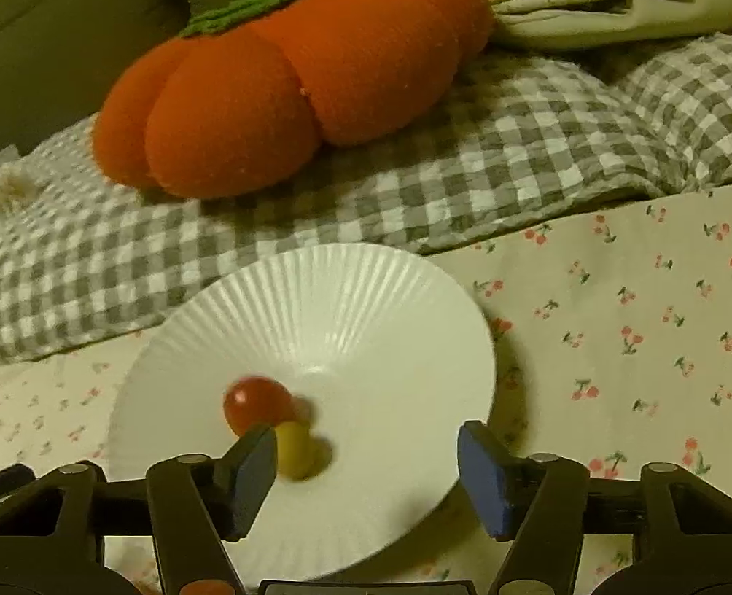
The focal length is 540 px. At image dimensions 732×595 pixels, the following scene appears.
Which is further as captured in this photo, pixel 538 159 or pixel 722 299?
pixel 538 159

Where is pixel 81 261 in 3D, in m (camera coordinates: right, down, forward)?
(-0.237, -0.031, 0.410)

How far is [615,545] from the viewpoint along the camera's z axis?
184 millimetres

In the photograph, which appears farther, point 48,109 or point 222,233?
point 48,109

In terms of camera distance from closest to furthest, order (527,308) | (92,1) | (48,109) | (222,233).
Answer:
(527,308)
(222,233)
(92,1)
(48,109)

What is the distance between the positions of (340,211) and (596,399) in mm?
207

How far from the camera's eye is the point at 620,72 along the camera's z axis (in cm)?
44.5

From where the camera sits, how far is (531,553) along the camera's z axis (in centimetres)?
6.6

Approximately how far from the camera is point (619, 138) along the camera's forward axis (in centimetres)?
33.4

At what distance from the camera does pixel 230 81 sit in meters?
0.33

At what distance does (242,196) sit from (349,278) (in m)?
0.13

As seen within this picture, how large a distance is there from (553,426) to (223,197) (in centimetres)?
28.4

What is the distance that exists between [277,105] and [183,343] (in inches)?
6.26

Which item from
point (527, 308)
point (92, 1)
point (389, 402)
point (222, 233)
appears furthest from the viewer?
point (92, 1)

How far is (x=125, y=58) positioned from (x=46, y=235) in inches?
18.47

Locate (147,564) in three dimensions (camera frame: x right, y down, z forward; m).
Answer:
(-0.116, 0.141, 0.248)

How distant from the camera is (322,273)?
1.066 feet

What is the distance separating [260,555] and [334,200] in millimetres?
241

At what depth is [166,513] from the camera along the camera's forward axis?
0.07 meters

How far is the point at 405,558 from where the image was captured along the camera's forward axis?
0.711 feet

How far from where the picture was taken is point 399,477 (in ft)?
0.75

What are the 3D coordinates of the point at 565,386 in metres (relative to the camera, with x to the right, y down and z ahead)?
(0.099, 0.044, 0.256)

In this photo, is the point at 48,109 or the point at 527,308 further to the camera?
the point at 48,109
